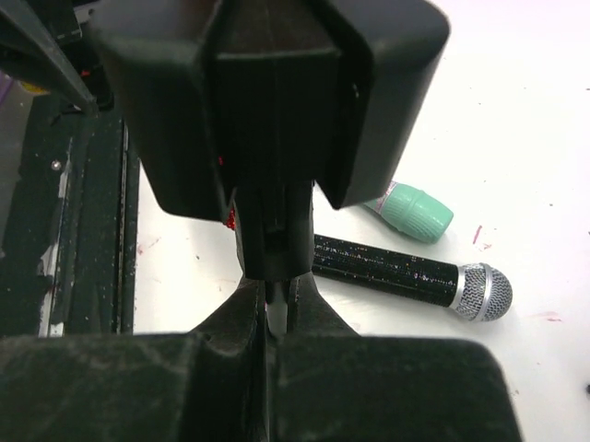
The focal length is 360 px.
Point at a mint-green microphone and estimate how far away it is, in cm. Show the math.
Pixel: (407, 207)
Opposite edges: (397, 229), (422, 190)
Size in the image = √((422 - 397)² + (229 - 190)²) = 46 px
Real size ≈ 4.4 cm
Distance = focal length × real size / size in the image = 360 × 4.4 / 46 = 34.4 cm
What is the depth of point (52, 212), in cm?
40.7
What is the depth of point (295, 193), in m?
0.083
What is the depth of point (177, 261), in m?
0.373
